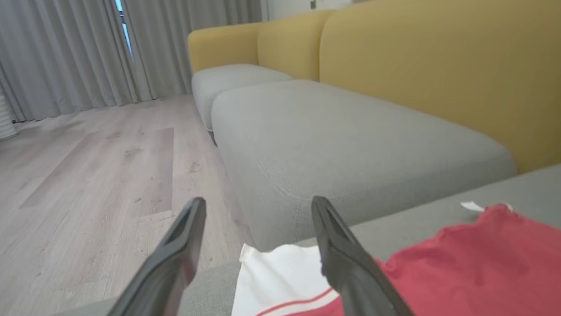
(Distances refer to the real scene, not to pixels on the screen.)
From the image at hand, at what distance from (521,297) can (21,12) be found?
3.904m

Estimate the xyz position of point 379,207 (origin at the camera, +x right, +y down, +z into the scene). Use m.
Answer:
(0.178, 0.090, 0.504)

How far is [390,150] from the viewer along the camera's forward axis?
23.24 inches

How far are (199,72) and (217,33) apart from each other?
421mm

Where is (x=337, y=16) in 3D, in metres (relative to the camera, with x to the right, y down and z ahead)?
(0.264, -0.660, 1.361)

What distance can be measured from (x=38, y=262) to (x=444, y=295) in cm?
114.3

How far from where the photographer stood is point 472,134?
0.674m

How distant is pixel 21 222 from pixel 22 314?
23.13 inches

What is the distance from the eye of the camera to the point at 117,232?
94.2cm

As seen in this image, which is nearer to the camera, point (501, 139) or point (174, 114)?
point (501, 139)

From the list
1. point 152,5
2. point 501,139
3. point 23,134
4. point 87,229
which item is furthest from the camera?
point 152,5

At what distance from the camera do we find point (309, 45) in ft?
5.155

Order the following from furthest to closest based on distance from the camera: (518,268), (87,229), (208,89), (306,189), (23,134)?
(23,134) > (208,89) > (87,229) > (306,189) > (518,268)

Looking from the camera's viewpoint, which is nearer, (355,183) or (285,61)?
(355,183)

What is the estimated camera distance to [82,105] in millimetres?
2959

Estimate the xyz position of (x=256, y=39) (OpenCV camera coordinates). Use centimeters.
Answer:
(-21.5, -104.2, 249.9)

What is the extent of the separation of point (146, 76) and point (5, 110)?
1370 mm

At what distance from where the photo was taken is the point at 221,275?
0.975 feet

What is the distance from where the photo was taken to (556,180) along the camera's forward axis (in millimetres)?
443

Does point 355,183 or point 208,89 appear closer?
point 355,183

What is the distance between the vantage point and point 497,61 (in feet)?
2.255

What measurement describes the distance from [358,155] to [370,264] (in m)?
0.523

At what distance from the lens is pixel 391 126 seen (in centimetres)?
69.9
